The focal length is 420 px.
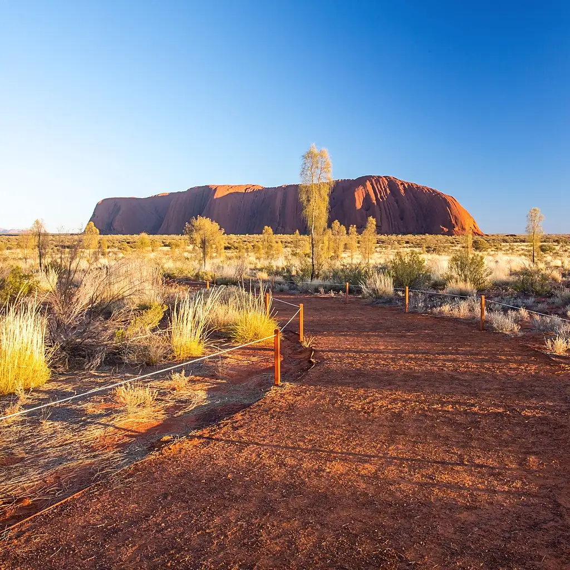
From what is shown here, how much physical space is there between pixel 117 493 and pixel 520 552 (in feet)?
8.49

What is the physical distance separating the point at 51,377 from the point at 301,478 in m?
4.10

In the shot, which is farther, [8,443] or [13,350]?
[13,350]

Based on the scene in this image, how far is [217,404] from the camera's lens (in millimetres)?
4859

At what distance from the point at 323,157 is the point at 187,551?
1660cm

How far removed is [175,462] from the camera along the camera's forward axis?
342 cm

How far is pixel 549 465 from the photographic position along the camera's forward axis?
3.34m

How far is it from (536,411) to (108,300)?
6.95 m

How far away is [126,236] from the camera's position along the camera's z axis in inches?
2662

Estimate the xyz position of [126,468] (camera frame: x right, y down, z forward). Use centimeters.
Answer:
(-126, 146, 331)

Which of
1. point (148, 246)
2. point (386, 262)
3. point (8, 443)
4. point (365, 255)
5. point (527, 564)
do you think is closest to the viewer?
point (527, 564)

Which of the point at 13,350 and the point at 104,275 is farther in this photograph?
the point at 104,275

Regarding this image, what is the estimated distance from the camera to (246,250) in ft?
139

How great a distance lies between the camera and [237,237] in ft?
222

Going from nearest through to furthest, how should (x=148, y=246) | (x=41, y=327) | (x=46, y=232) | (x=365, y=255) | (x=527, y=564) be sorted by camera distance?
1. (x=527, y=564)
2. (x=41, y=327)
3. (x=46, y=232)
4. (x=365, y=255)
5. (x=148, y=246)

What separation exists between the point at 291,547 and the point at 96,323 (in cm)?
528

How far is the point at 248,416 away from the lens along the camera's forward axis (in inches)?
175

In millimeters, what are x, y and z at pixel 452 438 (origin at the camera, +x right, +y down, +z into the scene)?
(1544, 1416, 3828)

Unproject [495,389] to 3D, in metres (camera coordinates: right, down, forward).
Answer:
(2.62, 1.30, 5.18)

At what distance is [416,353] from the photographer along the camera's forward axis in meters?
7.02

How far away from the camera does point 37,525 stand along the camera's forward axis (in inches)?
103

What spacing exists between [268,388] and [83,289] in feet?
12.1

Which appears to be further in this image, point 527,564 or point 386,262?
point 386,262
